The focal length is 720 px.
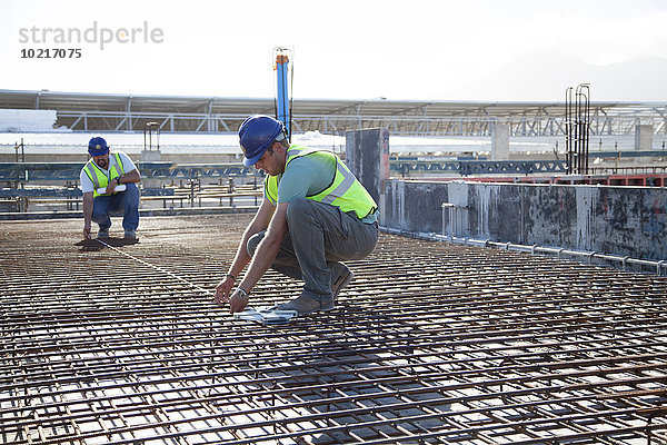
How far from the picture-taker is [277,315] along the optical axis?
14.1ft

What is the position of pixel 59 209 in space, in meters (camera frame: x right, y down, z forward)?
(-8.45, -0.39, 22.27)

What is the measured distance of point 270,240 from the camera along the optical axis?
13.1ft

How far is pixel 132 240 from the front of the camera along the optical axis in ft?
29.7

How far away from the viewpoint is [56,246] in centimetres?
879

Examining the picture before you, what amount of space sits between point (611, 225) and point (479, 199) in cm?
206

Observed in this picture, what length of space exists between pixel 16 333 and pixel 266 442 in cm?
233

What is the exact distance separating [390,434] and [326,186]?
1.94m

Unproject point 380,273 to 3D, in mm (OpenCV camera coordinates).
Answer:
(421, 450, 6430)

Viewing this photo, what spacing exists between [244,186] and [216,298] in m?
22.2

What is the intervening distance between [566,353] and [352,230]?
147 cm

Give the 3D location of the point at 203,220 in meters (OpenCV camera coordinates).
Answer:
(-2.31, -0.03, 12.88)

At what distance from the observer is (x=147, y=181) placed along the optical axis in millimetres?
19453

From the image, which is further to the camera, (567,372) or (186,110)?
(186,110)

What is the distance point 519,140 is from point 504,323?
40.7 meters

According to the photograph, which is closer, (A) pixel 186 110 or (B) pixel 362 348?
(B) pixel 362 348

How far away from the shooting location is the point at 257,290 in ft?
18.1

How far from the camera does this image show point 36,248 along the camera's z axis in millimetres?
8586

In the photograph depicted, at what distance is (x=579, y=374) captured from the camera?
3.23 m

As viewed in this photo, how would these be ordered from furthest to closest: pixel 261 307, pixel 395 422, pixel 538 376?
pixel 261 307 > pixel 538 376 > pixel 395 422

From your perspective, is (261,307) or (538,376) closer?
(538,376)

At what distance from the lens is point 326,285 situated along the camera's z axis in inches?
172

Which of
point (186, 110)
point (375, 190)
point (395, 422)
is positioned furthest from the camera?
point (186, 110)
